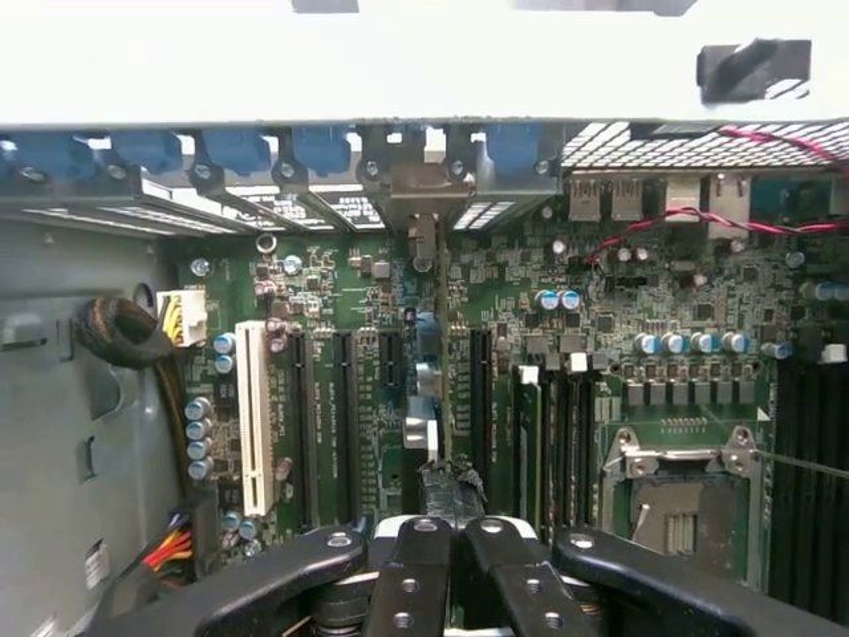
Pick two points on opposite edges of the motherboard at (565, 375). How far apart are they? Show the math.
Real size: about 27.3 cm
Opposite edges: (187, 356), (775, 387)
Size in the image = sqrt((775 - 187)^2 + (387 - 356)^2) = 589 px
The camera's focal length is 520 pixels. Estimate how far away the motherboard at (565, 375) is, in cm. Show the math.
Depth = focal length * real size / size in the image = 520 * 27.3 / 589 = 24.1 cm
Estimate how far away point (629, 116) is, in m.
0.09
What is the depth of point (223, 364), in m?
0.23
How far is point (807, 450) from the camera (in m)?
0.24
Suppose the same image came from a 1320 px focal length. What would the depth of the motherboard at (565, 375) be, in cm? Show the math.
Depth = focal length * real size / size in the image = 1320 * 27.3 / 589 = 61.2 cm
